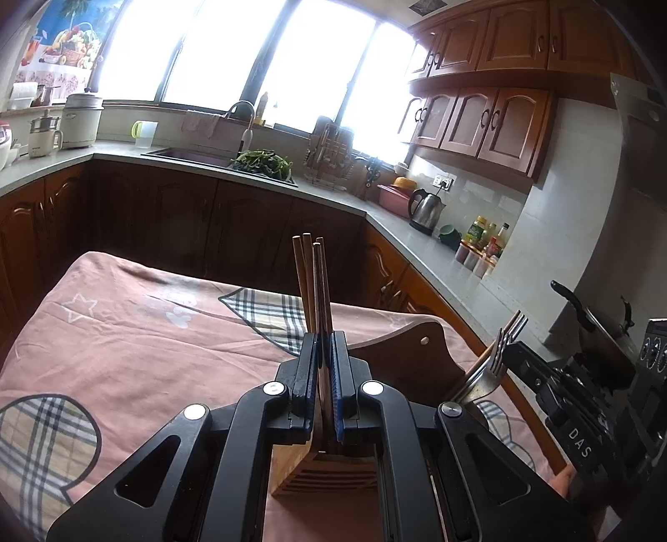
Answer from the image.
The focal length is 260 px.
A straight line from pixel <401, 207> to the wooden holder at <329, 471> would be 1538 millimeters long.
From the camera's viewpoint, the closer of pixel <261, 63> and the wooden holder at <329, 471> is the wooden holder at <329, 471>.
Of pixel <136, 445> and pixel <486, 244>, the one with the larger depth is pixel <486, 244>.
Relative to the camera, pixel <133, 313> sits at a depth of 280 millimeters.
